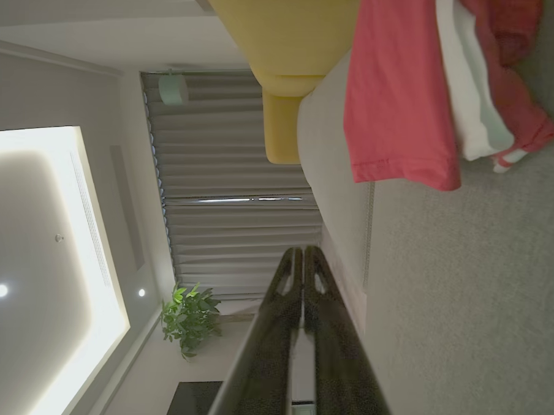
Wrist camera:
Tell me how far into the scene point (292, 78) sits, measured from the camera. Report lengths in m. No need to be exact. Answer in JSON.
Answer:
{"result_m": 1.58}
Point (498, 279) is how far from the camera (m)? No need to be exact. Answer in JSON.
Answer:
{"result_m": 0.15}
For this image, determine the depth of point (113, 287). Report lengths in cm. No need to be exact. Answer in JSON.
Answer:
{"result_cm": 335}
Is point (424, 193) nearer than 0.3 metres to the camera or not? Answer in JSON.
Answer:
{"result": true}
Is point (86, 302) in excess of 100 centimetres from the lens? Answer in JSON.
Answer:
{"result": true}
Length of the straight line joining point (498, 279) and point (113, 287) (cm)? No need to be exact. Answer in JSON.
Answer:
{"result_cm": 382}
